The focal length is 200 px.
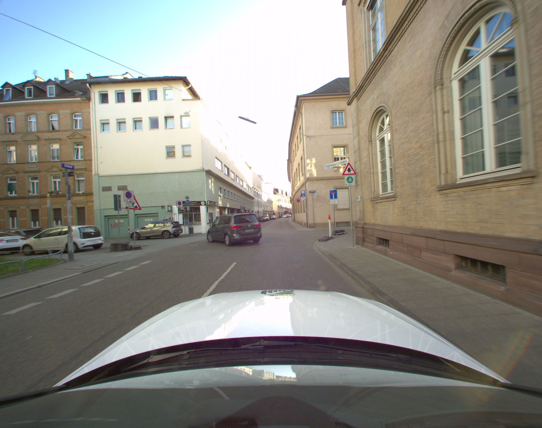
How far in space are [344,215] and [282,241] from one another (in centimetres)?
1144

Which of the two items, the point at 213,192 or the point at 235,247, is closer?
the point at 235,247

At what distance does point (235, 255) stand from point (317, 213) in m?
14.2

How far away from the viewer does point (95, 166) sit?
67.7 feet

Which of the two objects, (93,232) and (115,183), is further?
(115,183)

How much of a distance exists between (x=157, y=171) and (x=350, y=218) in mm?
19993

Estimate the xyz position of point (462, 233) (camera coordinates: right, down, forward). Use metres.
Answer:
(3.35, 0.36, 3.62)

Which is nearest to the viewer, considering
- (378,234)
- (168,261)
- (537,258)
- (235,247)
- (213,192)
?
(537,258)

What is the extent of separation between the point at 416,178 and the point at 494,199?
5.98 ft

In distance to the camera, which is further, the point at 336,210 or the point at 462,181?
the point at 336,210

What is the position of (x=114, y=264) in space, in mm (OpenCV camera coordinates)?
(-6075, 1918, 7662)

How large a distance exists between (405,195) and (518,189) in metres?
2.49

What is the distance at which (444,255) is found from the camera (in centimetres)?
398

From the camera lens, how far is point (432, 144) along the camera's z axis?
4.26 m

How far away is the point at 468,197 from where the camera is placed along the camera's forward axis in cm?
348

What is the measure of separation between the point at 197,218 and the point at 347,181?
1782 cm

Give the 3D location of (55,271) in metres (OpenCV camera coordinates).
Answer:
(-7.06, 1.88, 6.53)

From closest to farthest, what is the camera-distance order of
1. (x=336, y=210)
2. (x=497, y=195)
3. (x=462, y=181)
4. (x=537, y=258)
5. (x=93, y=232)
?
1. (x=537, y=258)
2. (x=497, y=195)
3. (x=462, y=181)
4. (x=93, y=232)
5. (x=336, y=210)

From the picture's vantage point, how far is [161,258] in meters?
7.84

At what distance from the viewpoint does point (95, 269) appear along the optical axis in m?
6.92

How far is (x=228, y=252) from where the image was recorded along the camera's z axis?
8.20 meters

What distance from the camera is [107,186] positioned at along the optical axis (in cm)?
2056

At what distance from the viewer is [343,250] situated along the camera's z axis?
294 inches
